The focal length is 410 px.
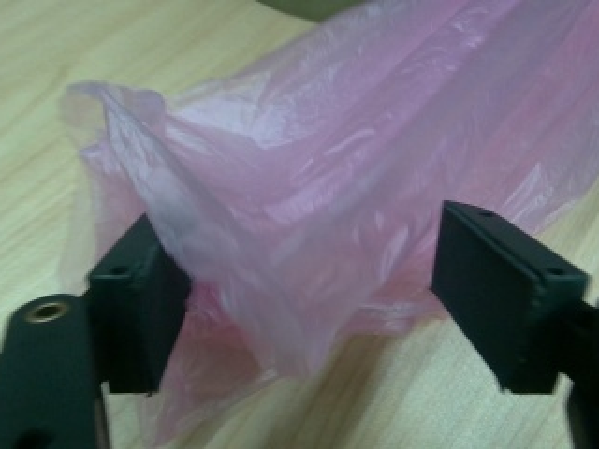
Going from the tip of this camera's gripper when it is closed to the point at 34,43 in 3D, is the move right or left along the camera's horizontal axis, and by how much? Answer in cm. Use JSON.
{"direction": "left", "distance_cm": 12.2}

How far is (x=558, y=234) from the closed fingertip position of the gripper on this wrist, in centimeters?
8.9

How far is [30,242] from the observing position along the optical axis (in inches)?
5.10

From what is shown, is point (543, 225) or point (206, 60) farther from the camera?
point (206, 60)

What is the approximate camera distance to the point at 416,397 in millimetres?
117

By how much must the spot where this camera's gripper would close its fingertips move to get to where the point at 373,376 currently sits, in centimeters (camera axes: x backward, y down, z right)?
(-0.5, 3.7, 1.7)

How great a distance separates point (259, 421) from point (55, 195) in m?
0.102

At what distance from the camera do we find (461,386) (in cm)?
11.9

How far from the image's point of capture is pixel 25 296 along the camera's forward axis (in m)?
0.121

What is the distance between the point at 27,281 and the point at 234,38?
0.433 ft

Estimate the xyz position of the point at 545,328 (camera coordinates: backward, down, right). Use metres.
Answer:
(-0.066, 0.017, 0.039)

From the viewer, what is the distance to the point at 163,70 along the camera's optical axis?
0.562 feet

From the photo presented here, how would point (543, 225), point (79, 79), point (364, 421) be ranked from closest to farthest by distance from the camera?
point (364, 421) → point (543, 225) → point (79, 79)

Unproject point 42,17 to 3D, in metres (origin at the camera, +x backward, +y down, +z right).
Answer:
(-0.183, -0.096, -0.120)

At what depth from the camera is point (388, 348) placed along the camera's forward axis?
12.3cm

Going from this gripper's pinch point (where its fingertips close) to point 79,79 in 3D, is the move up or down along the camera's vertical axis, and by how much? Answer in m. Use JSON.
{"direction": "up", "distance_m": 0.068}

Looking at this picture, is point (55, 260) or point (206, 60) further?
point (206, 60)

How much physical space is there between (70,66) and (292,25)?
101 millimetres

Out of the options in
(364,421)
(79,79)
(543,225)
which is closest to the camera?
(364,421)

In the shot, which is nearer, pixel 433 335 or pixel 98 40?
pixel 433 335

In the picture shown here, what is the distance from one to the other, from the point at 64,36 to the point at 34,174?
77mm

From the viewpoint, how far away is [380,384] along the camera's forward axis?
118 millimetres

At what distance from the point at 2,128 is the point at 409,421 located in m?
0.175

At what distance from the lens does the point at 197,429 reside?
0.108m

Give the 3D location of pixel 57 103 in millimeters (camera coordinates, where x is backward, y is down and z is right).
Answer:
(-158, -49, -97)

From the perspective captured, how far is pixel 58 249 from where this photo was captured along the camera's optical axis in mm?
128

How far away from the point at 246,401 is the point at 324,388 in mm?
22
